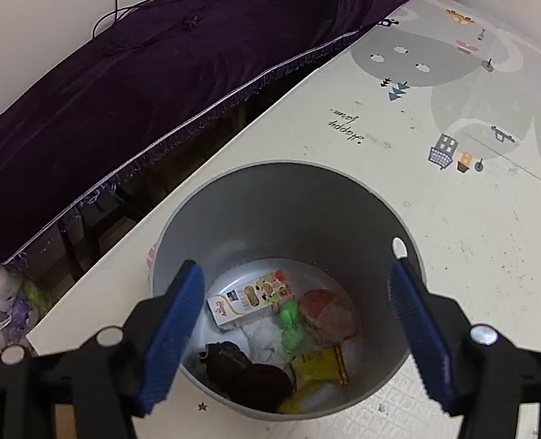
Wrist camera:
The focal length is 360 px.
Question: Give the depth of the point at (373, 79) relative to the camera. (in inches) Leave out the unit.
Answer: 31.9

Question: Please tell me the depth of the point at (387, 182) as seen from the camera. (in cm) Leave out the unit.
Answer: 64.7

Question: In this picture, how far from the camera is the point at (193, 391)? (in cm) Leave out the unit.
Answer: 46.5

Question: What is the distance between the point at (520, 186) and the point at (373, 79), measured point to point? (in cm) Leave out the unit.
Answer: 44.3

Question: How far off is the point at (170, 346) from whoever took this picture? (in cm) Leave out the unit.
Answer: 9.1

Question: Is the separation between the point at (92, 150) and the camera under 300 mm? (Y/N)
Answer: N

